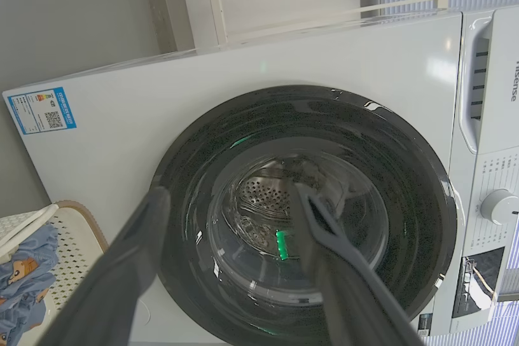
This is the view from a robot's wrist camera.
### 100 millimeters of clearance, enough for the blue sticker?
yes

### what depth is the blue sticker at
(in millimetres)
~485 millimeters

